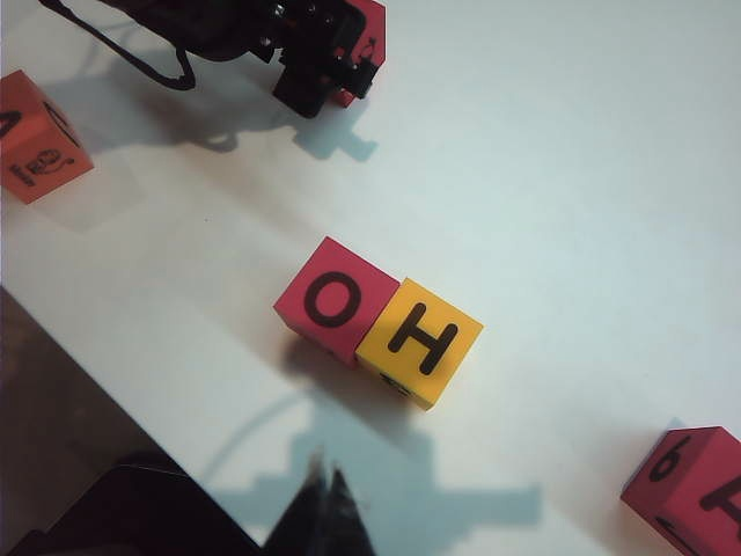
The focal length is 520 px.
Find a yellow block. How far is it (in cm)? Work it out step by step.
Pixel: (420, 338)
Opposite edges: (390, 384), (445, 301)
Span in the image = √((445 - 390)² + (384 - 301)²) = 100 px
Real span ≈ 5.3 cm
Distance from the camera = focal length × real span / span in the image = 520 × 5.3 / 100 = 27.6 cm
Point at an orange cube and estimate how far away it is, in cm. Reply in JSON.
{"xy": [42, 153], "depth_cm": 33.2}
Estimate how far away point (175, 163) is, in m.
0.369
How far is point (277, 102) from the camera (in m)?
0.384
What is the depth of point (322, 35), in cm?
26.0
